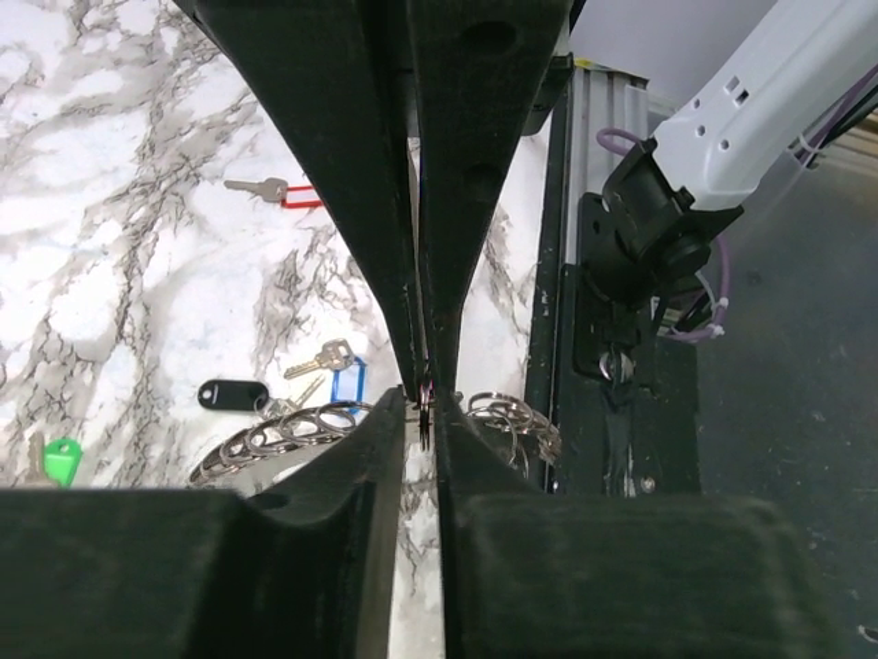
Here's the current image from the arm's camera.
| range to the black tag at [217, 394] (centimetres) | 37.5 |
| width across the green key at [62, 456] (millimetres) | 22 |
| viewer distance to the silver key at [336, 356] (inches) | 16.1 |
